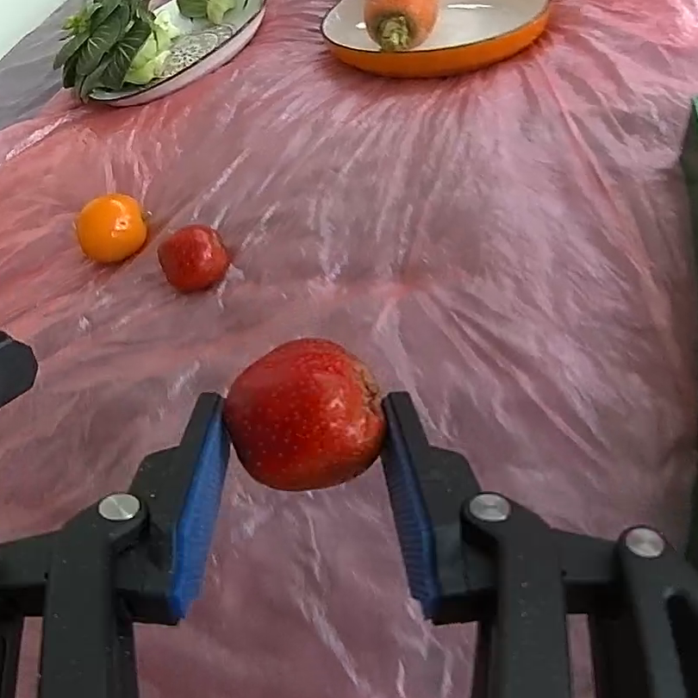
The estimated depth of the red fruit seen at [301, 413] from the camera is 4 in.
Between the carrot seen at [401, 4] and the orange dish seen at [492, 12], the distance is 3 in.
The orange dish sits 13 in from the camera.
